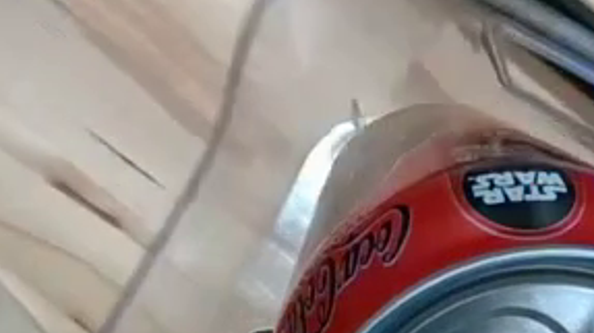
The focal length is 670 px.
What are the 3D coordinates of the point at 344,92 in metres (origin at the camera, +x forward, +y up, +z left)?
(0.260, 0.028, -0.019)

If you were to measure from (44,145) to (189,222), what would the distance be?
0.197ft

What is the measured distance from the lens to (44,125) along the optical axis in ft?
0.880

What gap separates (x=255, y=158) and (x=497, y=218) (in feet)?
0.626

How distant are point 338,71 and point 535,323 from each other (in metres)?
0.200

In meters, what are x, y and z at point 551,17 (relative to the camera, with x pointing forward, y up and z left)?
(0.248, 0.056, -0.095)

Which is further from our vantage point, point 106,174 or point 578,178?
point 106,174

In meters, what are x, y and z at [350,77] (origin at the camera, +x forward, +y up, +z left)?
(0.261, 0.033, -0.021)

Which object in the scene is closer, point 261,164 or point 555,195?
point 555,195

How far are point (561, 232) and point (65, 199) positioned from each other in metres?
0.224

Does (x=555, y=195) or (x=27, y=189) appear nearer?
(x=555, y=195)

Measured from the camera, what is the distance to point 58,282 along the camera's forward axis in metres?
0.257

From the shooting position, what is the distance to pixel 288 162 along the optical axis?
0.844 feet

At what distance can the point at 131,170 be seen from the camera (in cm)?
26.2

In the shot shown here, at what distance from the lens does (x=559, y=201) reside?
0.236 ft

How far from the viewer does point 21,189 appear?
265 millimetres

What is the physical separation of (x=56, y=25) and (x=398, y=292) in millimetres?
235

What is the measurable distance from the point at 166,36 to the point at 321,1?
60mm

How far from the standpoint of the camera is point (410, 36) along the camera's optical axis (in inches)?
10.29

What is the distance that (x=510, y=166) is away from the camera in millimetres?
78

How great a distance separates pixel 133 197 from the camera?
0.260 m
